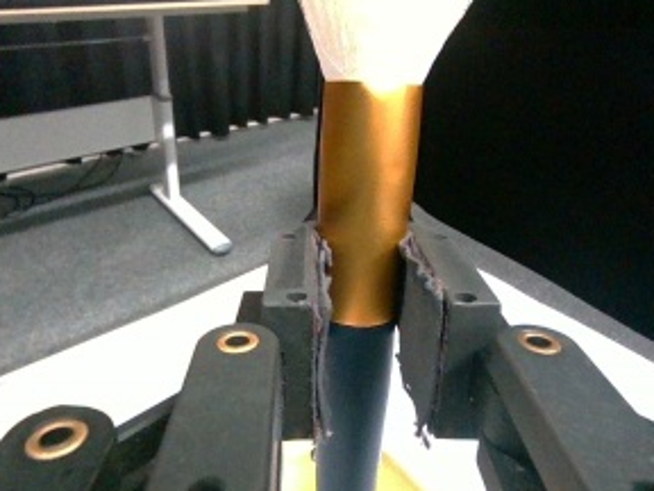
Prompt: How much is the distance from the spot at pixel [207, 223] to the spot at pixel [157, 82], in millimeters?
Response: 469 millimeters.

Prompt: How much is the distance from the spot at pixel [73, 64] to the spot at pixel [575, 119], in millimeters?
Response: 1584 millimeters.

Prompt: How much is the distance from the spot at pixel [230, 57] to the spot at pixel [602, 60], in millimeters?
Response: 1697 millimeters.

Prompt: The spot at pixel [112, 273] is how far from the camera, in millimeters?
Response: 1447 millimeters.

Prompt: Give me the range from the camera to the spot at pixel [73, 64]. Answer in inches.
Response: 66.4 inches.

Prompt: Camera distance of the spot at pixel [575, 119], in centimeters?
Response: 98.7 centimeters.

